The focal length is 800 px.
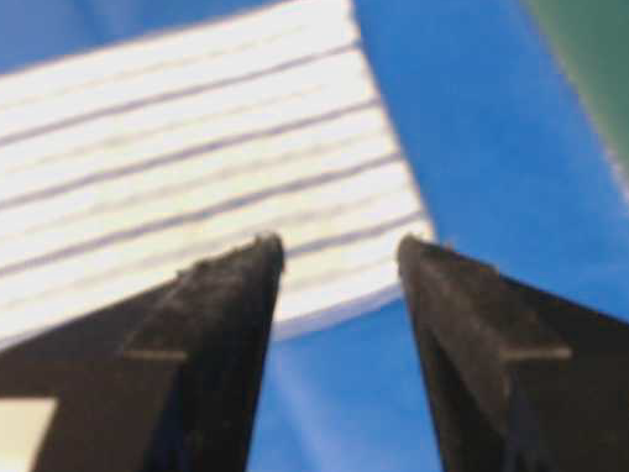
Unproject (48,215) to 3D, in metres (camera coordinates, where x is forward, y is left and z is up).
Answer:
(0.311, 0.102, 0.008)

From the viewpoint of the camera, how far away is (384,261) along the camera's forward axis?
315 mm

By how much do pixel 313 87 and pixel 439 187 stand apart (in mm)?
68

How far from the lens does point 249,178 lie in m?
0.323

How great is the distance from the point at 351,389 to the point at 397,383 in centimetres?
1.7

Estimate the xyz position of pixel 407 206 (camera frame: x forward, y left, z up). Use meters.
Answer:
(0.324, -0.037, 0.012)

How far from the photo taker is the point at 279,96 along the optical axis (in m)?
0.335

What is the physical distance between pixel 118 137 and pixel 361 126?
99 millimetres

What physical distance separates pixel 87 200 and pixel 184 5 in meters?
0.097

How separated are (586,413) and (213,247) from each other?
243 mm

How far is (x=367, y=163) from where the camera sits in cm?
32.9

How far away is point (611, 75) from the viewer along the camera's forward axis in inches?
13.98

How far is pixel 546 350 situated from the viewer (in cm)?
9.0

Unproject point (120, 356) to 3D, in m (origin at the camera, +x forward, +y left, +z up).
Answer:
(0.089, 0.021, -0.013)

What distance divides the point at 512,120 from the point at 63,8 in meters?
0.197

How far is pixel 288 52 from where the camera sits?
13.49 inches

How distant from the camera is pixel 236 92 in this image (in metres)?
0.334

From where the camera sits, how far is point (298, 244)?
1.035 ft
